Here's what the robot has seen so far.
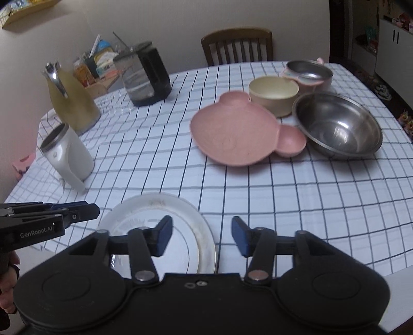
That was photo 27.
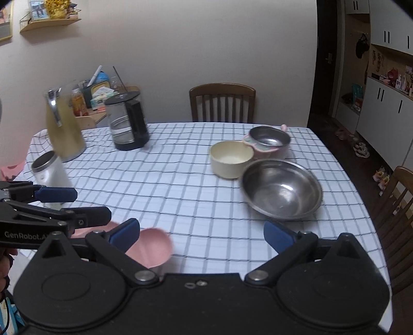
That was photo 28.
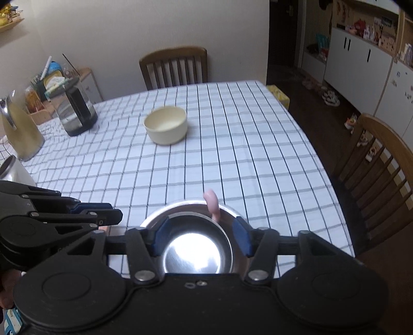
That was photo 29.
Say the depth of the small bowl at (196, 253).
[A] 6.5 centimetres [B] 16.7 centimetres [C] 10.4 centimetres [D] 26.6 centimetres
D
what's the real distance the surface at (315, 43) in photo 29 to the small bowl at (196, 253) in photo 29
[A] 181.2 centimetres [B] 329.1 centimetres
B
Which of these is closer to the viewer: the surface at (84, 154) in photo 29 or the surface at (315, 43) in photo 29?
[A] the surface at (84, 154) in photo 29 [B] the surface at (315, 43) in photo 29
A
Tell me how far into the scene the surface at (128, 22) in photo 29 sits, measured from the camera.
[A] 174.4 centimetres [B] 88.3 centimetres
B
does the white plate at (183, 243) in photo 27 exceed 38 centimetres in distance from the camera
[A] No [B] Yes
A
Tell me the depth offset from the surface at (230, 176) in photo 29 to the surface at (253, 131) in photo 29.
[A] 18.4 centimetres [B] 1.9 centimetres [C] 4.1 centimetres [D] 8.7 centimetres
D
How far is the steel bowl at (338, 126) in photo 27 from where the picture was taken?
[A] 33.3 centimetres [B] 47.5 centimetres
A
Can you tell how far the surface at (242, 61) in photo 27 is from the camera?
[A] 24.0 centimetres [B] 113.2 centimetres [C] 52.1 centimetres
B
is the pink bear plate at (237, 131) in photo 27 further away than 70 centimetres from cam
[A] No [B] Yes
A
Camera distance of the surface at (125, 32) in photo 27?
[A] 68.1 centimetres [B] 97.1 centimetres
B
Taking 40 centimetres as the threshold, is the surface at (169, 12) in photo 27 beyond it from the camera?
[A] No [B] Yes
B
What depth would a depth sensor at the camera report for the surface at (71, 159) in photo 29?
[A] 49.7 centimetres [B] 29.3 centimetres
A
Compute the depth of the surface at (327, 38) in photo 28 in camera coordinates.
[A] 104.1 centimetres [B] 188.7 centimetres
B
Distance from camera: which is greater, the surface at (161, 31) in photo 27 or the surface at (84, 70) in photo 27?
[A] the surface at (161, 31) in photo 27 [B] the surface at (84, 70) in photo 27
A
